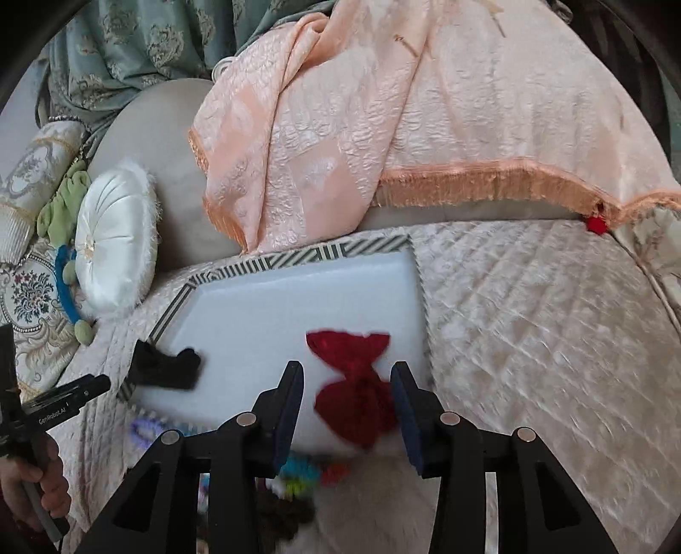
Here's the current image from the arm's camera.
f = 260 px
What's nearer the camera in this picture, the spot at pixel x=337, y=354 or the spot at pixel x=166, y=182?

The spot at pixel x=337, y=354 is the nearer one.

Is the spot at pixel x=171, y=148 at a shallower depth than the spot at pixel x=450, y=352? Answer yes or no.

no

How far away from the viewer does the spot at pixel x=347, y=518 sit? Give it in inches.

Approximately 4.9 in.

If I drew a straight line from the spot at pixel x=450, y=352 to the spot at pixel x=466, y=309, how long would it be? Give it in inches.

About 2.0 in.

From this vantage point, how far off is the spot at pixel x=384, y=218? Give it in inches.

Maybe 14.5 in.

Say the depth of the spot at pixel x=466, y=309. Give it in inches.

9.0 in.

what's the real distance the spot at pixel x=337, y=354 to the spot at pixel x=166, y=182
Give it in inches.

Looks like 21.3 in.

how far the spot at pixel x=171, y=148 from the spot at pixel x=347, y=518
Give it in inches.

~25.4 in

